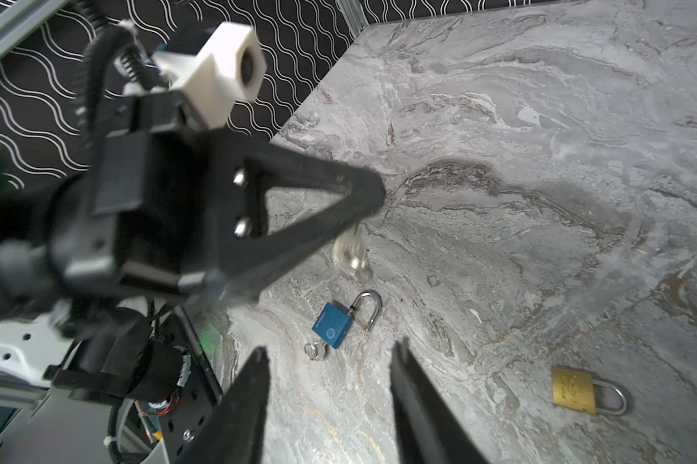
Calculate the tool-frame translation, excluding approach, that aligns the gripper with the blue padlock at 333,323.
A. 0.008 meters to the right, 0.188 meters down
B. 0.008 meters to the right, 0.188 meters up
A.

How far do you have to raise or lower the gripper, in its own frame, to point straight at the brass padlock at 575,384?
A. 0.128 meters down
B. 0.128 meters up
A.

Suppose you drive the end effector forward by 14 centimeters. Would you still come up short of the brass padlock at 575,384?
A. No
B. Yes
A.

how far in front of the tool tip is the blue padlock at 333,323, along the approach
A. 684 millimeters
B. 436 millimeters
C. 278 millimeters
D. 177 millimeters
D.

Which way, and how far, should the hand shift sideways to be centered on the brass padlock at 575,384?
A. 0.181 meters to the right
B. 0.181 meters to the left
A.

